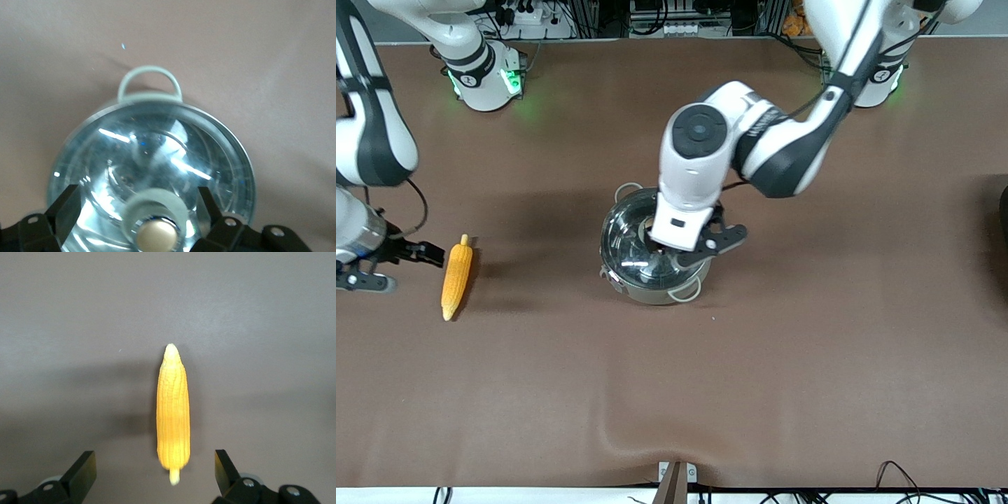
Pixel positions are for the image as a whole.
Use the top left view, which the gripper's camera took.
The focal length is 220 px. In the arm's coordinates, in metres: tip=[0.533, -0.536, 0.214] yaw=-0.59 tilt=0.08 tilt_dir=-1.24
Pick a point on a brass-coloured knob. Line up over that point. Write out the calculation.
Brass-coloured knob: pixel (155, 234)
Where the gripper would land: (138, 138)
Gap right in the image: about 0.013 m
Gap up in the image: about -0.047 m
Image right, in the arm's axes = (cos(yaw), sin(yaw)) = (cos(-0.59), sin(-0.59)) = (0.831, -0.556)
Image up, in the arm's axes = (-sin(yaw), cos(yaw)) = (0.556, 0.831)
Move = gap right * image right + gap up * image up = 0.013 * (0.831, -0.556) + (-0.047) * (0.556, 0.831) = (-0.015, -0.046) m
Goal = tip + move = (0.533, -0.536) + (-0.015, -0.046) = (0.518, -0.582) m
Length of the move = sqrt((-0.015)^2 + (-0.046)^2) = 0.048 m
Lined up to begin with (within 0.02 m)? 0.048 >= 0.02, so no
